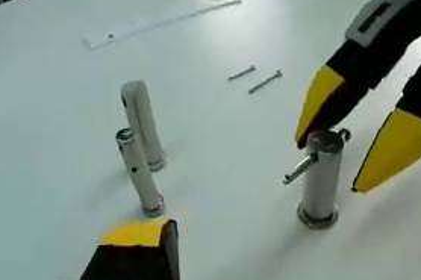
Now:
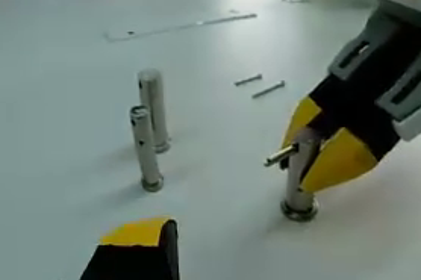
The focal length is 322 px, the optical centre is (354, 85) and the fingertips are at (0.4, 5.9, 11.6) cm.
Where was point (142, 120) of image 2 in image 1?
[131, 145]
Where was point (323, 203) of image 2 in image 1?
[343, 205]
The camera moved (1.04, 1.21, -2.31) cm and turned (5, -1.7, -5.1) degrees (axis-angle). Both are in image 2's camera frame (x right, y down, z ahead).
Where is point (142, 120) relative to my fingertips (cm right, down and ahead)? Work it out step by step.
In image 1: (131, 145)
Lens distortion: significant, but it mostly cancels in the depth
Corrected for the turn = (131, 145) rotated by (-5, 1.7, 5.1) degrees = (136, 153)
Shift in y = 153 - 120 = 33 px
Pixels from centre = 153 - 85 = 68 px
Depth = (focal length × move down - pixels from centre × move ahead) / shift = (322 × 1.21 - 68 × (-2.31)) / 33 = (389.62 - (-157.08)) / 33 = 546.7 / 33 = 16.6 cm
Right of the camera ≈ -13.1 cm
Down from the camera ≈ 2.2 cm
Offset = (right, down, depth) - fingertips = (-13.1, 2.2, 16.6) - (0.4, 5.9, 11.6) = (-13.5, -3.7, 5.0) cm
Between the fingers? no
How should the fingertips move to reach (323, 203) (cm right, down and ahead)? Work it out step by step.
In image 1: (343, 205)
Lens distortion: small
Corrected for the turn = (343, 205) rotated by (-5, 1.7, 5.1) degrees = (340, 237)
Shift in y = 237 - 203 = 34 px
Pixels from centre = 237 - 85 = 152 px
Depth = (focal length × move down - pixels from centre × move ahead) / shift = (322 × 1.21 - 152 × (-2.31)) / 34 = (389.62 - (-351.12)) / 34 = 740.74 / 34 = 21.8 cm
Right of the camera ≈ -2.2 cm
Down from the camera ≈ 8.4 cm
Offset = (right, down, depth) - fingertips = (-2.2, 8.4, 21.8) - (0.4, 5.9, 11.6) = (-2.6, 2.5, 10.2) cm
Between the fingers? no
